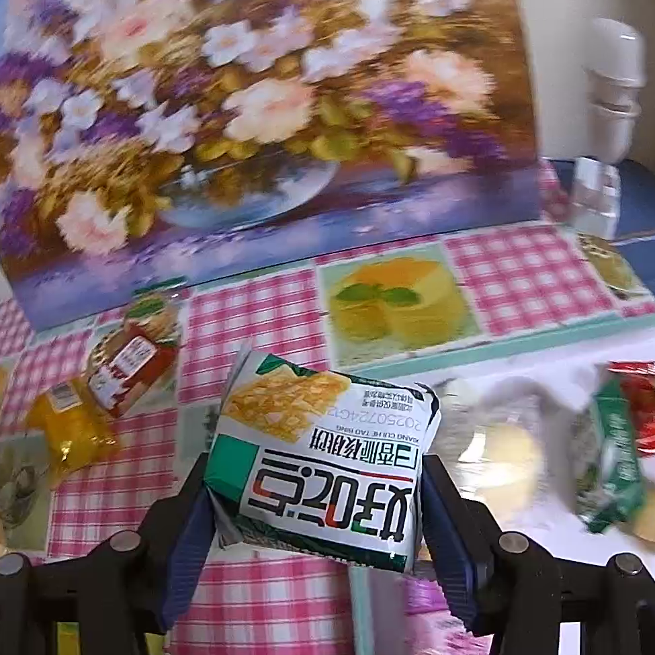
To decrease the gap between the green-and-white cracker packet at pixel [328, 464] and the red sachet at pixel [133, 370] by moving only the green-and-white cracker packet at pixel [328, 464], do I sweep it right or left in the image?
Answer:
Left.
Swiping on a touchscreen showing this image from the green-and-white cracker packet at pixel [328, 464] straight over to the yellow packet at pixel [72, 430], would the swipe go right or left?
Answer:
Left.
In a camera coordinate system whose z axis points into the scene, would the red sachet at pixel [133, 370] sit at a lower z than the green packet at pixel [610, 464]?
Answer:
No.
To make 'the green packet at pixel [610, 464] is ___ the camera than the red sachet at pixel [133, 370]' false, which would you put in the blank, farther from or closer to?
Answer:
Farther from.
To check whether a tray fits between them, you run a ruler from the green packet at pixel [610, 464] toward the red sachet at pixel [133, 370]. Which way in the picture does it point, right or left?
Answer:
Left.
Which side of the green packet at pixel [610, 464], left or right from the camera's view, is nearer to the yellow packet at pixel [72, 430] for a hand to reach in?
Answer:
Left.
